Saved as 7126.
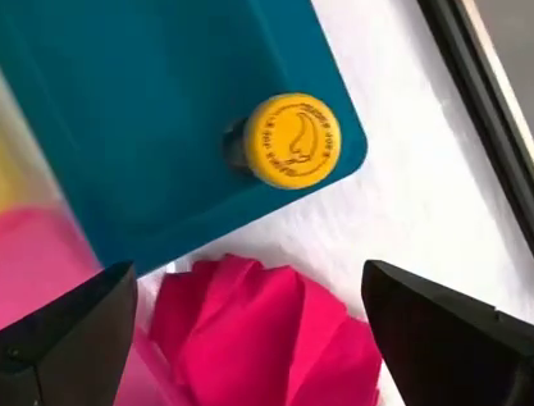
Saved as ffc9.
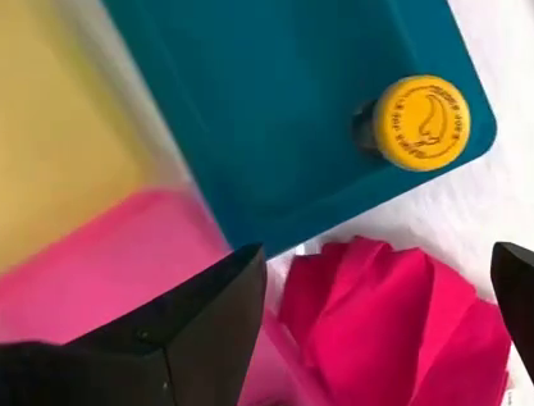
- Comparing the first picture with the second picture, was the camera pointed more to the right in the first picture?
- yes
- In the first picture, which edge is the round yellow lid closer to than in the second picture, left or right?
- left
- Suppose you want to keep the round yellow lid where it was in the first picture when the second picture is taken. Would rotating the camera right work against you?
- no
